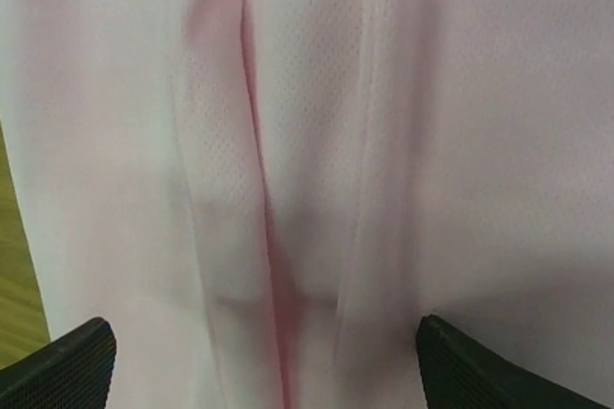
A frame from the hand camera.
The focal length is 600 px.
Fingertips to the fabric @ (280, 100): how far?
5.7 centimetres.
